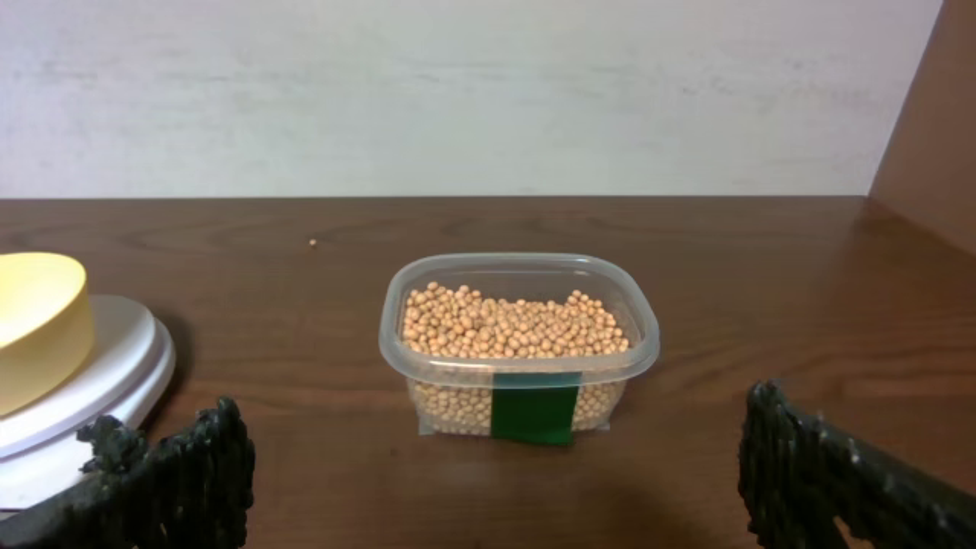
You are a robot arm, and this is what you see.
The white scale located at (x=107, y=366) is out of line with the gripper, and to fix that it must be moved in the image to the right.
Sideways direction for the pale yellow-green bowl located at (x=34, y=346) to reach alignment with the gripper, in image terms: right.
